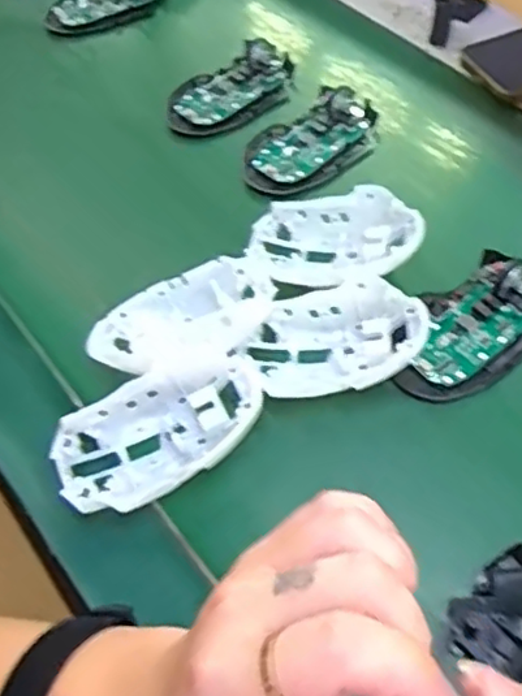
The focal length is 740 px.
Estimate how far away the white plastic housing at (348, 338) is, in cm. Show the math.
Edges: (248, 357), (428, 309)
True span ≈ 11.0 cm
Span in the image = √((428 - 248)² + (357 - 309)²) = 186 px
Depth = focal length · true span / span in the image = 740 · 11.0 / 186 = 43.8 cm
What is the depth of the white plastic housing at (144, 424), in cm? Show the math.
Edges: (60, 489), (260, 380)
True span ≈ 12.7 cm
Span in the image = √((260 - 60)² + (489 - 380)²) = 228 px
Depth = focal length · true span / span in the image = 740 · 12.7 / 228 = 41.2 cm
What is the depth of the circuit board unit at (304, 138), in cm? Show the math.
Edges: (250, 188), (370, 101)
True span ≈ 11.4 cm
Span in the image = √((370 - 250)² + (188 - 101)²) = 148 px
Depth = focal length · true span / span in the image = 740 · 11.4 / 148 = 57.0 cm
